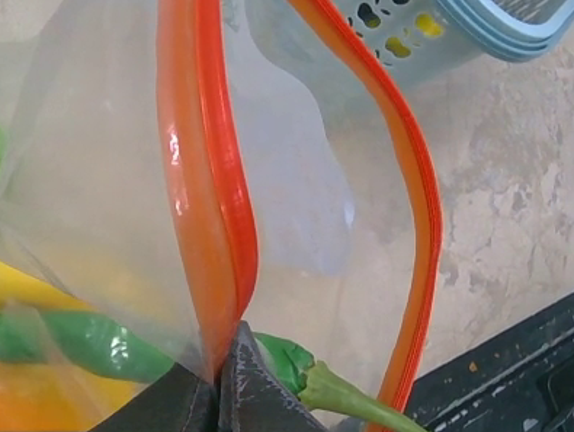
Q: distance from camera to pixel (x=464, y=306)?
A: 45.0 centimetres
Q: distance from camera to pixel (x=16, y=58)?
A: 30.2 centimetres
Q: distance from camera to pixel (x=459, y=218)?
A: 47.4 centimetres
